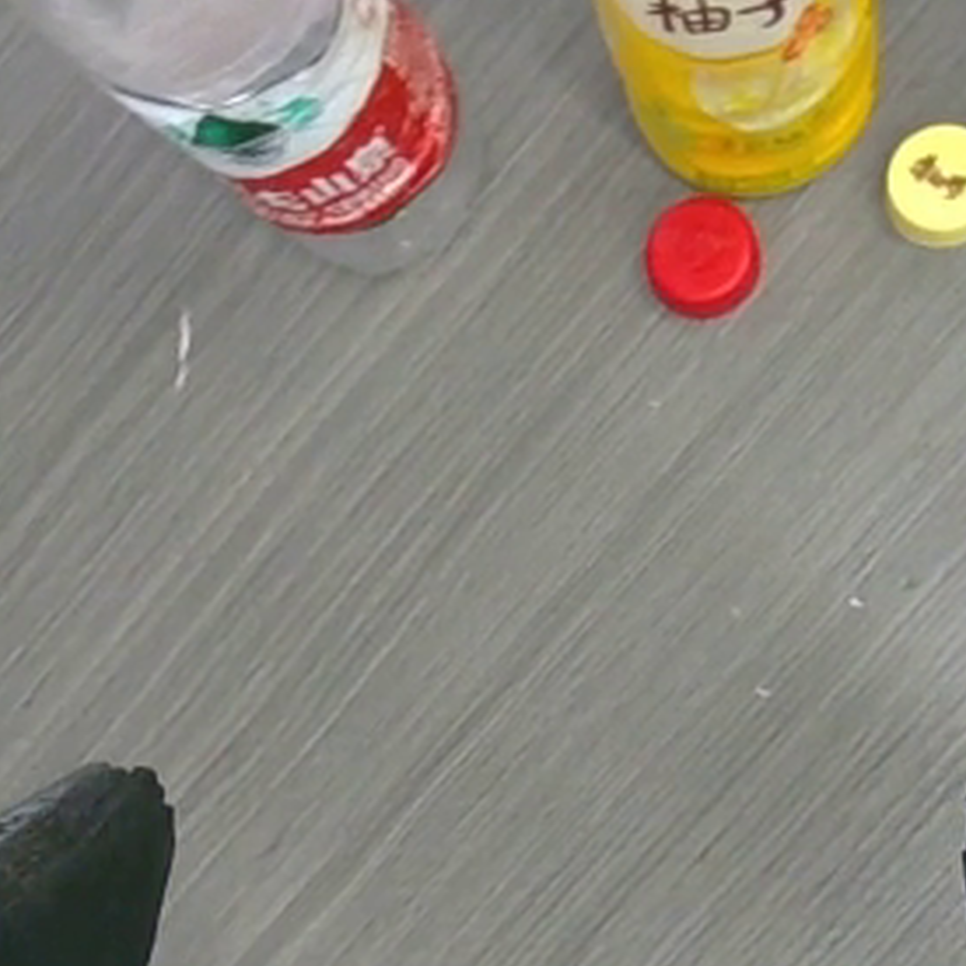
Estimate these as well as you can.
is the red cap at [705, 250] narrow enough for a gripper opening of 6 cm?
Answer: yes
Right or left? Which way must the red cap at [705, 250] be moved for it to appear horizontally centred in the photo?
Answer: left
